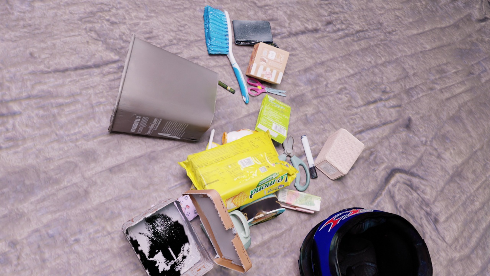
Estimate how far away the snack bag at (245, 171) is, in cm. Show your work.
Edges: (179, 162), (297, 172)
Real size parallel to the image plane ≈ 27.8 cm
Apparent size = sqrt((297 - 179)^2 + (172 - 162)^2) = 118 px
Focal length ≈ 350 px
Depth = focal length * real size / apparent size = 350 * 27.8 / 118 = 82.5 cm
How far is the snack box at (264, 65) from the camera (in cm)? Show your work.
Edges: (250, 57), (285, 68)
Real size parallel to the image plane ≈ 10.7 cm
Apparent size = sqrt((285 - 250)^2 + (68 - 57)^2) = 37 px
Depth = focal length * real size / apparent size = 350 * 10.7 / 37 = 101.2 cm
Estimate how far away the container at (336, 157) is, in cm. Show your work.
Edges: (352, 134), (324, 174)
Real size parallel to the image plane ≈ 13.8 cm
Apparent size = sqrt((352 - 324)^2 + (174 - 134)^2) = 49 px
Depth = focal length * real size / apparent size = 350 * 13.8 / 49 = 98.6 cm
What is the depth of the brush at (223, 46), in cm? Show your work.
Edges: (222, 11), (245, 103)
Real size parallel to the image plane ≈ 27.8 cm
Apparent size = sqrt((245 - 222)^2 + (103 - 11)^2) = 95 px
Depth = focal length * real size / apparent size = 350 * 27.8 / 95 = 102.4 cm
